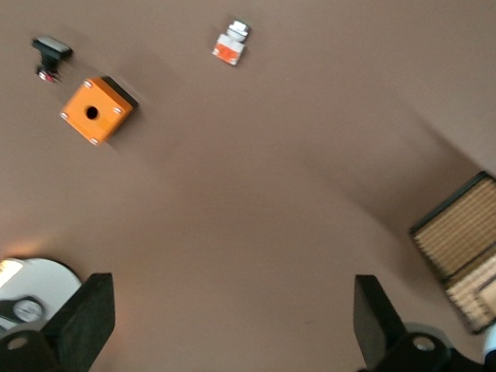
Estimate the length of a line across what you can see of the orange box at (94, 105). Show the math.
True size ≈ 7.7 cm
Opposite edges: (78, 90), (117, 126)
Size in pixels = sqrt((117 - 78)^2 + (126 - 90)^2) = 53 px
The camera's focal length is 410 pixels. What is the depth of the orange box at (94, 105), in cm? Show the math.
Depth = focal length * true size / size in pixels = 410 * 7.7 / 53 = 59.6 cm
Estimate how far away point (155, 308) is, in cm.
76.9
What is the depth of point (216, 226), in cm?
71.6
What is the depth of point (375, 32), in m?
0.61
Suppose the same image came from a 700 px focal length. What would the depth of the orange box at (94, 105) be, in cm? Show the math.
Depth = focal length * true size / size in pixels = 700 * 7.7 / 53 = 101.7 cm
